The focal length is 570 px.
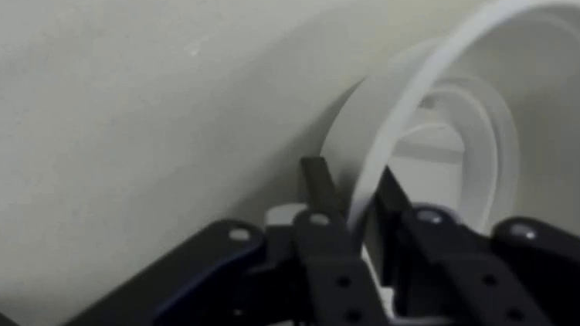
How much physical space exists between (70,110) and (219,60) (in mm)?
47

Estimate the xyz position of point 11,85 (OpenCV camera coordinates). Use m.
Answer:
(-0.072, -0.020, 0.140)

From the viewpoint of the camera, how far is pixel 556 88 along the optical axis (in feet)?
0.716

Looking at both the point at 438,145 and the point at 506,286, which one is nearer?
the point at 506,286

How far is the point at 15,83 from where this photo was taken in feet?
0.460

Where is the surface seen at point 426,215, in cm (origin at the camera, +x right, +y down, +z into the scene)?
(3.1, 1.2, 13.2)

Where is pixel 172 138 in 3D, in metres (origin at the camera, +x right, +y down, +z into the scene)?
(-0.036, -0.007, 0.171)

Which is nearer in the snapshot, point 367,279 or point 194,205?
point 367,279

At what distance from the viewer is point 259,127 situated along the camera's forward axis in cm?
18.7

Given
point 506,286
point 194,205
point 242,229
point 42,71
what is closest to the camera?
point 506,286

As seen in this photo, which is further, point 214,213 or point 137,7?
point 214,213

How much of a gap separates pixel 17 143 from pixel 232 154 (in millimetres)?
66

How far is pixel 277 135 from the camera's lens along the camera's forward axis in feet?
0.631

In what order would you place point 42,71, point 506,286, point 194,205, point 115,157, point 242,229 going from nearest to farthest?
point 506,286 → point 242,229 → point 42,71 → point 115,157 → point 194,205

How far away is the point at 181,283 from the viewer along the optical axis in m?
0.104

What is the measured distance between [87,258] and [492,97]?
6.29 inches

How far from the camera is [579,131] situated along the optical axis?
223 mm

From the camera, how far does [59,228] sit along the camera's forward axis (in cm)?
16.1

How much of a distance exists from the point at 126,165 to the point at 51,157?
0.022 metres

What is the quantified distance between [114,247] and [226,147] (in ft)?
0.153

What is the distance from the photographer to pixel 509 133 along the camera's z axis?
23.3 cm

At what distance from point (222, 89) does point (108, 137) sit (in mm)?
38

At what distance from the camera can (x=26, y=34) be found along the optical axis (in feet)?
0.451
